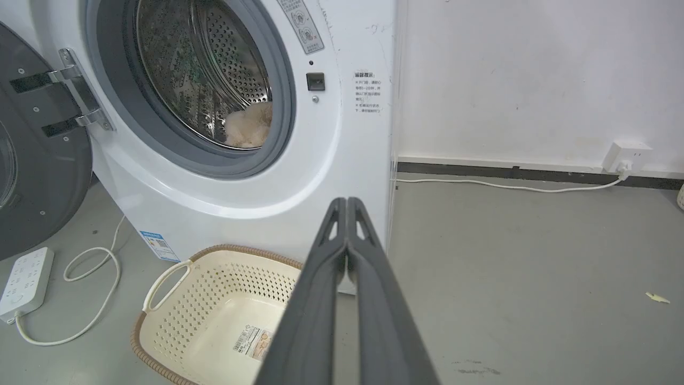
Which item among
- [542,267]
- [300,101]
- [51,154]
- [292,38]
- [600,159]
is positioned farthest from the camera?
[600,159]

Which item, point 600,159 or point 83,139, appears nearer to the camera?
point 83,139

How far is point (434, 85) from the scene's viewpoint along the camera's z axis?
772 mm

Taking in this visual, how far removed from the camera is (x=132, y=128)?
1.485ft

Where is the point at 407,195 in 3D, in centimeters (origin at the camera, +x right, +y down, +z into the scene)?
(23.0, 2.2, 87.4)

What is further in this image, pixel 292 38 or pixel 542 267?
pixel 542 267

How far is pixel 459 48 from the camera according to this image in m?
0.701

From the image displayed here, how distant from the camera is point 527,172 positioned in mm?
847

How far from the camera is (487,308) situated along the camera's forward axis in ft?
1.828

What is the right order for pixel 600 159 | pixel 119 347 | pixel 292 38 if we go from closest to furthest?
pixel 292 38 → pixel 119 347 → pixel 600 159

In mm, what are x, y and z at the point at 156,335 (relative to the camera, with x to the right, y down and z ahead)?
(-329, 264, 458)

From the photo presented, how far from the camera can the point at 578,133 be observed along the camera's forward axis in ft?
2.464

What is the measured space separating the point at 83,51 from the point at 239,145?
11.12 inches

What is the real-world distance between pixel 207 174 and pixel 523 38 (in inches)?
32.32

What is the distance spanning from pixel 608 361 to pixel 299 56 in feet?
2.458

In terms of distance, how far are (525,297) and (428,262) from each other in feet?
0.712

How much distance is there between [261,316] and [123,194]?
0.399 m

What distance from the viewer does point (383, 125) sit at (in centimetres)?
32.0

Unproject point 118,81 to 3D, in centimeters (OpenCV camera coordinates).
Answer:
(-36.4, -17.7, 41.8)

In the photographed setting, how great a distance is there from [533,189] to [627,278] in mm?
334

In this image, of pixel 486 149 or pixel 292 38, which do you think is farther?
pixel 486 149

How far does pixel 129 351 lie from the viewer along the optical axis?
54.1 centimetres

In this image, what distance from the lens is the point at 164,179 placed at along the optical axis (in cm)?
51.6
